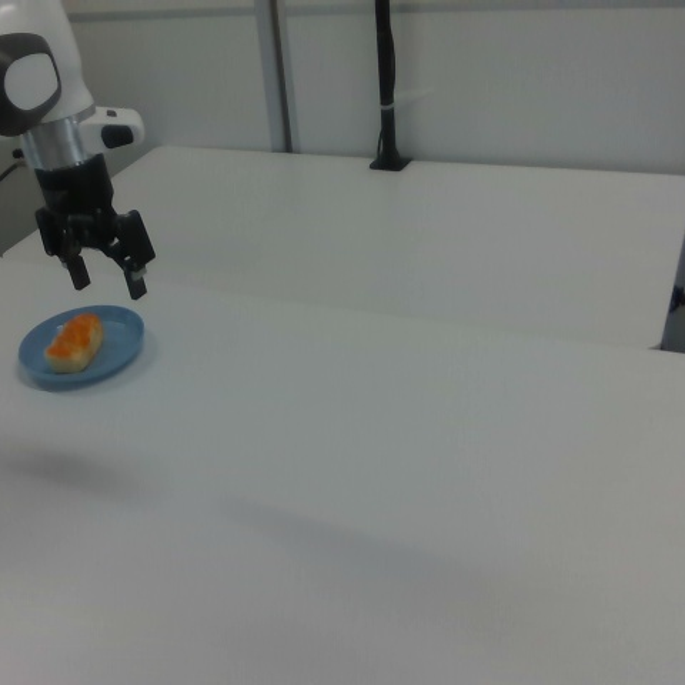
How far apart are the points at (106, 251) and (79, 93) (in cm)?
17.2
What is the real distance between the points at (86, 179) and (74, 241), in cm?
9.8
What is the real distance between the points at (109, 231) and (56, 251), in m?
0.106
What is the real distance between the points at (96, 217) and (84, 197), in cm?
3.0
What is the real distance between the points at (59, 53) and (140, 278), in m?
0.255
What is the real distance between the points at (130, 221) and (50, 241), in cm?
13.3
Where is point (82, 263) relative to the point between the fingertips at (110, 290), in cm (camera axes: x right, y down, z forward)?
-3.7, -3.3, 1.5
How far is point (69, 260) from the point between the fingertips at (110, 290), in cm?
6.1
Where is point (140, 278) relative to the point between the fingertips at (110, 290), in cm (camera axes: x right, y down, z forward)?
4.1, -1.0, -4.3
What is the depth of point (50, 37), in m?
0.844
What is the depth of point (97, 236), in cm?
95.7
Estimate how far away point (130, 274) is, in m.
0.975
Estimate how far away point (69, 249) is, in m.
0.997
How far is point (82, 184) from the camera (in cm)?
91.9
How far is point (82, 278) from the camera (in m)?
1.042
